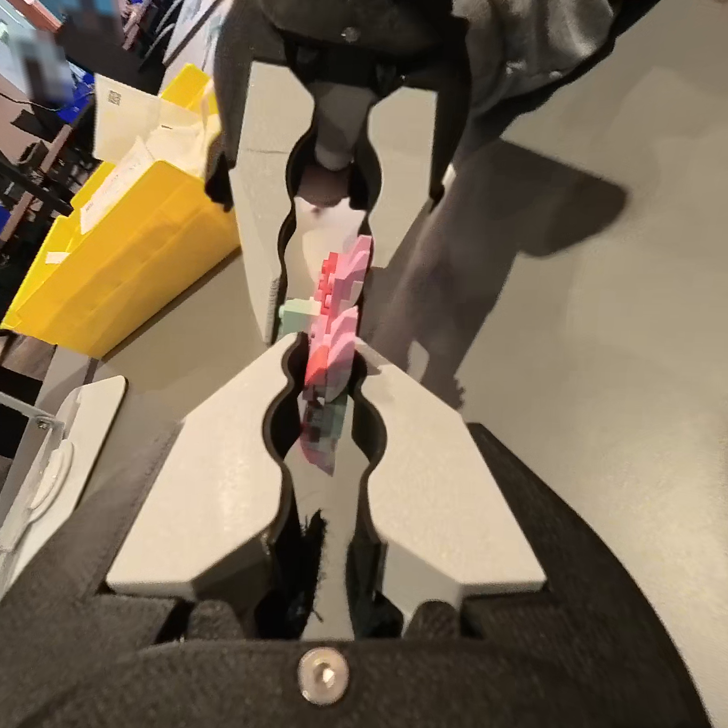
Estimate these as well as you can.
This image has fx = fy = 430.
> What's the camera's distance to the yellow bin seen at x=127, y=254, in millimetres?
391
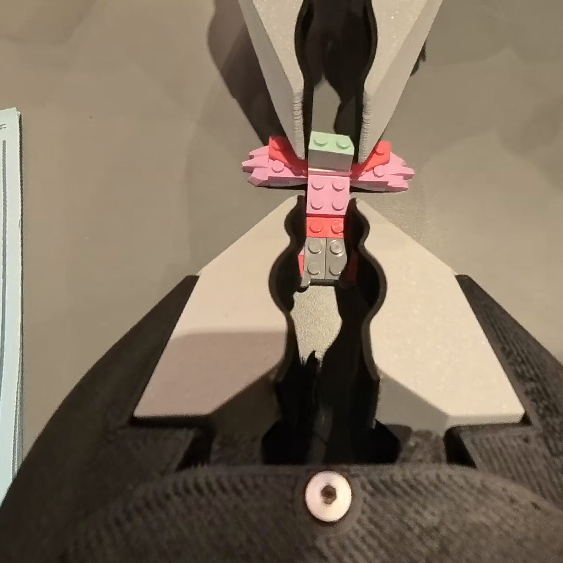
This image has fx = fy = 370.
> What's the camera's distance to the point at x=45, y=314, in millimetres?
153
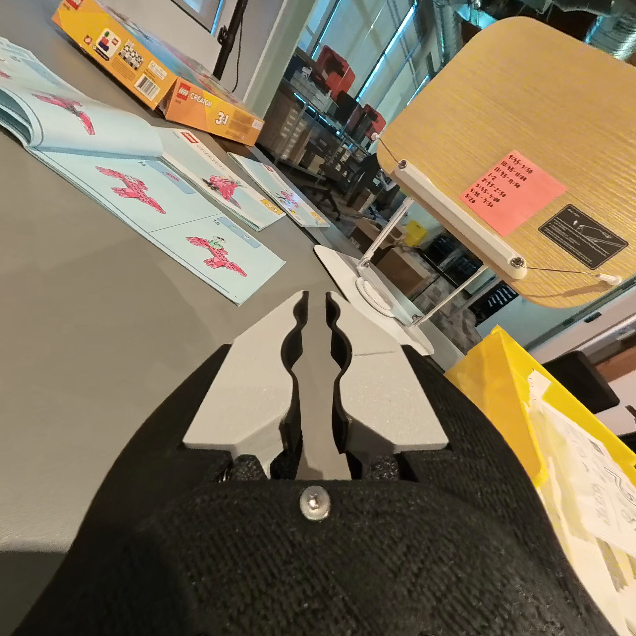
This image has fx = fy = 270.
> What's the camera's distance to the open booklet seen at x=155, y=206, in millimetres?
250
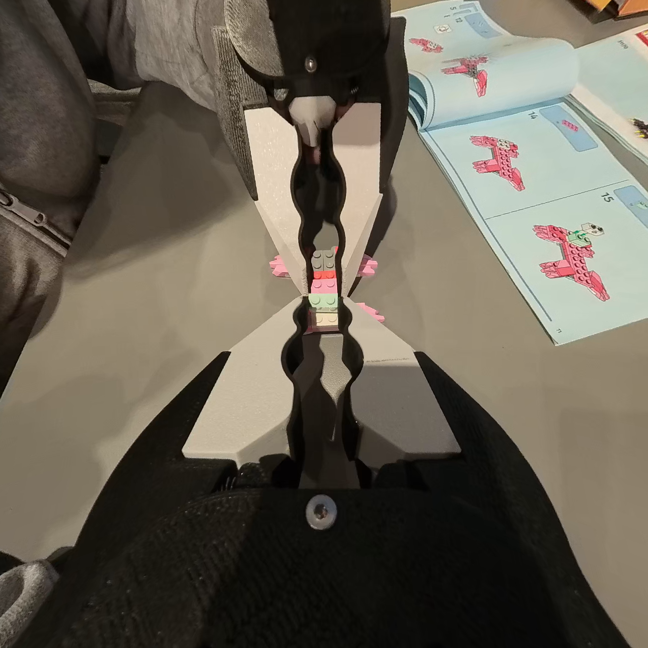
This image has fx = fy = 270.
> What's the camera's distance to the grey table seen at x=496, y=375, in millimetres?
155
